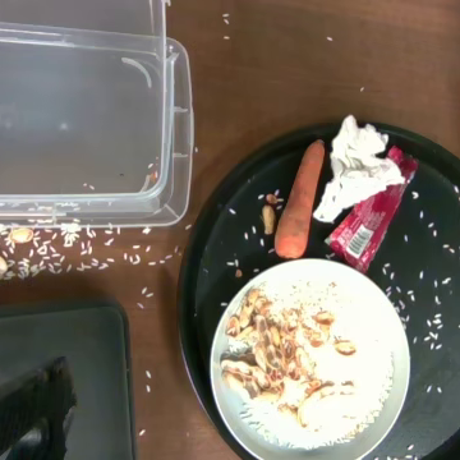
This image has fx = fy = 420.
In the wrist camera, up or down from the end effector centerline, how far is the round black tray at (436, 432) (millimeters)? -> down 286 millimeters
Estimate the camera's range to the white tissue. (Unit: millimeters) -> 405 millimeters
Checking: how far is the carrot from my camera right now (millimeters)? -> 385 millimeters
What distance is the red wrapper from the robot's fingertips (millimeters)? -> 330 millimeters
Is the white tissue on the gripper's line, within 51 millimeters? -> nope
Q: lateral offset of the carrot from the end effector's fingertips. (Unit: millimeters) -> right 14 millimeters
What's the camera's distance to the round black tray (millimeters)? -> 407 millimeters
